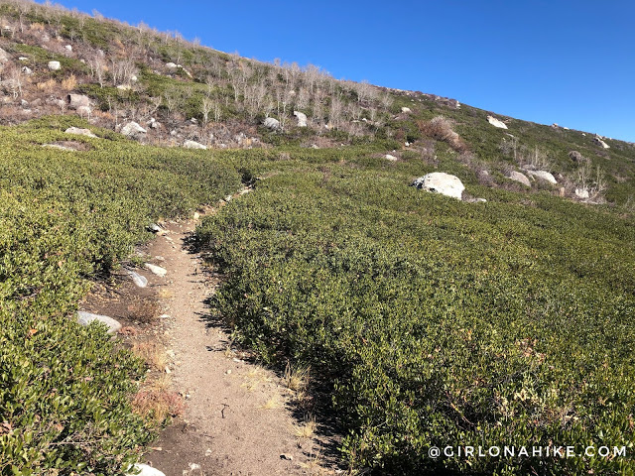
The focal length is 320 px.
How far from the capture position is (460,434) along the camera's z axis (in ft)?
13.7

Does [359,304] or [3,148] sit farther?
[3,148]

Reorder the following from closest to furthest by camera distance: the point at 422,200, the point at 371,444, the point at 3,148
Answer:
the point at 371,444 → the point at 3,148 → the point at 422,200

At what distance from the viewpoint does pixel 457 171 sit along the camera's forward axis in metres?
35.4

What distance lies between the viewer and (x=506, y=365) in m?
5.51

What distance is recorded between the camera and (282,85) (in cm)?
6731

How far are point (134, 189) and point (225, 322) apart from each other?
980cm

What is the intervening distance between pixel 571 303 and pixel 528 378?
683cm

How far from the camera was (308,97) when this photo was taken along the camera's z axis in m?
62.4

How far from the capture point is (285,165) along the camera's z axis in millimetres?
29734

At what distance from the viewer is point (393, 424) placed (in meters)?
4.87

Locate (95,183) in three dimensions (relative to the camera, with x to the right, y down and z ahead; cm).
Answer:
(-941, -229, 1374)

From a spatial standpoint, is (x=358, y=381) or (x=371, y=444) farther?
(x=358, y=381)

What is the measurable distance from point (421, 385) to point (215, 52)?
295ft

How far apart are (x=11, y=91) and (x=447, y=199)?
47.4 m

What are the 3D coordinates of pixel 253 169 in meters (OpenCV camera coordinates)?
(-5.37, -5.78, 27.17)

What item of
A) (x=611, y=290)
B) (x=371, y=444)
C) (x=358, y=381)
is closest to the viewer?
(x=371, y=444)

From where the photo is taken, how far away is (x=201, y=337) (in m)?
8.30

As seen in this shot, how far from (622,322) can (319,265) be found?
892 centimetres

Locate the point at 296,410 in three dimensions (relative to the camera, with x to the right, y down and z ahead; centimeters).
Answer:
(-41, 335, 630)

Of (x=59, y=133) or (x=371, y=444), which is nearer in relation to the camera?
(x=371, y=444)

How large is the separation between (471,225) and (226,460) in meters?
16.2

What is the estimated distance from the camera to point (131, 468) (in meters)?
3.80
